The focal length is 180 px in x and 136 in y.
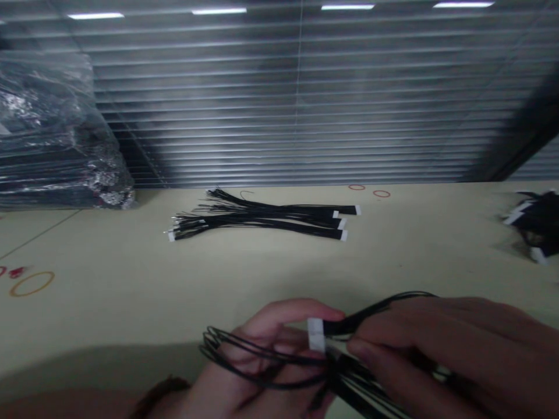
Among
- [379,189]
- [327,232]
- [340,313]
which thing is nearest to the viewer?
[340,313]

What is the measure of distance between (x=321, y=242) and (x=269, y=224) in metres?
0.10

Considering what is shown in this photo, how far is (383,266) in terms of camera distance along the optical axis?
26.5cm

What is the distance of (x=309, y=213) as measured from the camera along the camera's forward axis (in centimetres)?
37.0

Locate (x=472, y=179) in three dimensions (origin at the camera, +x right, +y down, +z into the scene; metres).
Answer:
(0.491, -0.103, 0.503)

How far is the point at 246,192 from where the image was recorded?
1.464 ft

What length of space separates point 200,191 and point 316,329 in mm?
435

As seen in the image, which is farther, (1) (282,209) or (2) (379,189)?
(2) (379,189)

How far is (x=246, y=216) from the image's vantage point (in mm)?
362

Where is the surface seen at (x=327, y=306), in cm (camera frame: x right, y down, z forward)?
(2.8, 7.6, 10.9)

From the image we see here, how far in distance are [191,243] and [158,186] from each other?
0.29 m

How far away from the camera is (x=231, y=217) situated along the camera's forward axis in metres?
0.36

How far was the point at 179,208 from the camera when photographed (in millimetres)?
393

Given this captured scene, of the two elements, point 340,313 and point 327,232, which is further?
point 327,232

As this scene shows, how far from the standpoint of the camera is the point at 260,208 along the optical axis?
15.28 inches

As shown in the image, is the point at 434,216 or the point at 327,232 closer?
the point at 327,232

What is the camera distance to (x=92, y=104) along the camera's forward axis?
0.997 feet

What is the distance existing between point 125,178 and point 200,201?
6.31 inches

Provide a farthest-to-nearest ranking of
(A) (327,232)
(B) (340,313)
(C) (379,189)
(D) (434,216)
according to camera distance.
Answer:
(C) (379,189)
(D) (434,216)
(A) (327,232)
(B) (340,313)

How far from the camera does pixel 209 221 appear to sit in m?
0.35

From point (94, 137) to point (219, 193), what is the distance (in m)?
0.26

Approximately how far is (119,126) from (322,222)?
50.9 centimetres

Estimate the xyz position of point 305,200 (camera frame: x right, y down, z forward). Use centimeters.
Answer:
(5.6, -2.7, 41.8)
